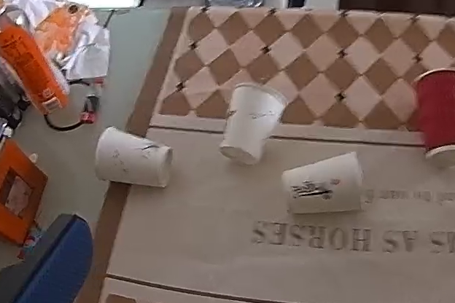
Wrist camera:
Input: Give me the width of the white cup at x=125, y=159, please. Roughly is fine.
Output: The white cup at x=125, y=159: about 6 cm.
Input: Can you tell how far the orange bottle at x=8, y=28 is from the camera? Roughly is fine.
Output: 54 cm from the camera.
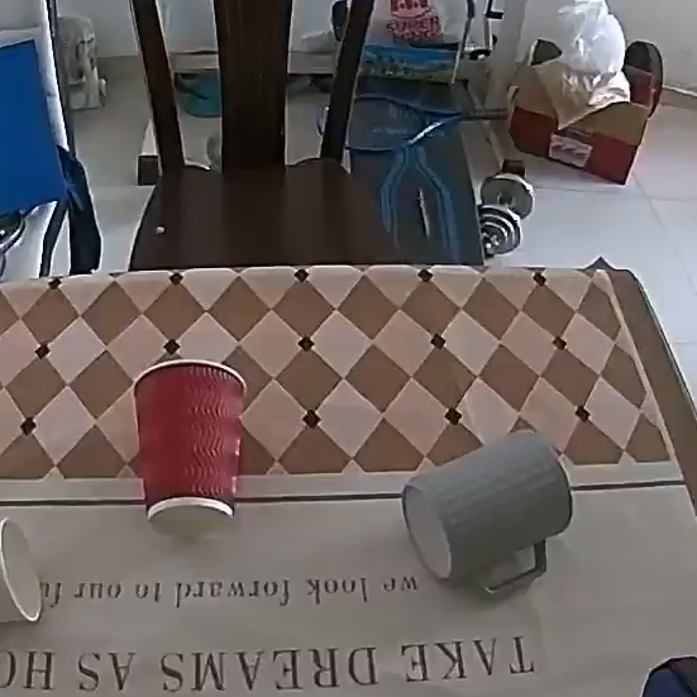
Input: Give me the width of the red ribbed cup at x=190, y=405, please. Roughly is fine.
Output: The red ribbed cup at x=190, y=405: about 7 cm.
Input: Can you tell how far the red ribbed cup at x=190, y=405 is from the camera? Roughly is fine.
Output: 57 cm from the camera.
